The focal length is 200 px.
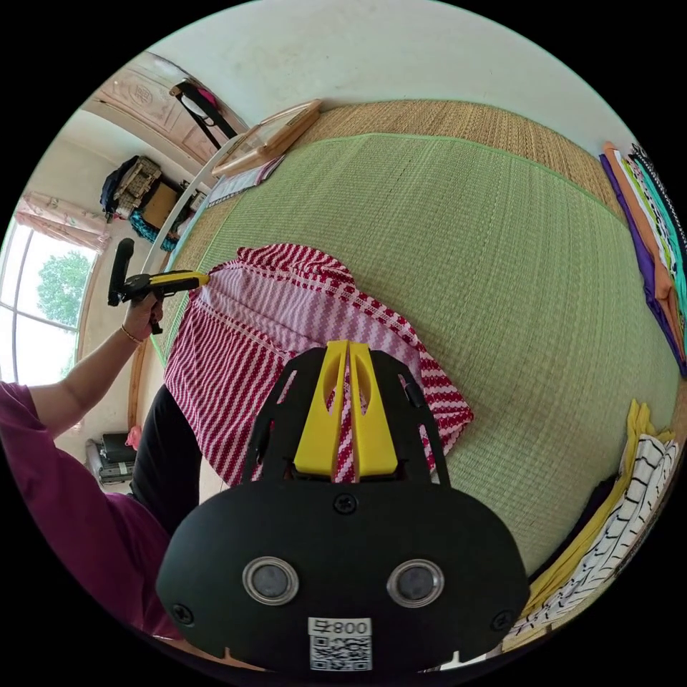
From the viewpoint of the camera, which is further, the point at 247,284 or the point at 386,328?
the point at 247,284

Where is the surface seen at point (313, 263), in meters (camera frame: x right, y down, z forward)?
(-0.050, -0.127, 0.281)

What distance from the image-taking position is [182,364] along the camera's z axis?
0.383 meters

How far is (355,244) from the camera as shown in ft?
0.930

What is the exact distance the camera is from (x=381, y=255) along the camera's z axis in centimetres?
26.4

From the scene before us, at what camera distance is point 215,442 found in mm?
275

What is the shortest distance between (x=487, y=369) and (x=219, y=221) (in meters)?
0.771

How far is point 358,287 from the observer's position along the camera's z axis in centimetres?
27.1

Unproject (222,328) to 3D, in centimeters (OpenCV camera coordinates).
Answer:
(-24.7, -4.0, 35.6)

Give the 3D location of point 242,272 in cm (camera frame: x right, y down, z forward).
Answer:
(-20.4, -14.9, 34.5)

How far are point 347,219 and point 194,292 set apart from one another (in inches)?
17.28

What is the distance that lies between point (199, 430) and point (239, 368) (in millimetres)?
159

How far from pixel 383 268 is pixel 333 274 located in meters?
0.070

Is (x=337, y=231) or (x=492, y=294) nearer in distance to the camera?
(x=492, y=294)

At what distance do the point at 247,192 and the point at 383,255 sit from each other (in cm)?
52.7

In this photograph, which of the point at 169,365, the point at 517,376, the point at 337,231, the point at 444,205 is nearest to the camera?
the point at 517,376

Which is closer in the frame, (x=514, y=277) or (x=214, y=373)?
(x=514, y=277)

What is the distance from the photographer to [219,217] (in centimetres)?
49.7

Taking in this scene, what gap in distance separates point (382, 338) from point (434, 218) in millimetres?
197

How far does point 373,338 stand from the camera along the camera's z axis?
0.776ft

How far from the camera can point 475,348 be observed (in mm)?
201

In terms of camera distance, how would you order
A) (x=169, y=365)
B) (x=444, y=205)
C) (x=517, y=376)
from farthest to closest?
(x=169, y=365), (x=444, y=205), (x=517, y=376)

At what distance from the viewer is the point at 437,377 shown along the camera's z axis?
0.669ft
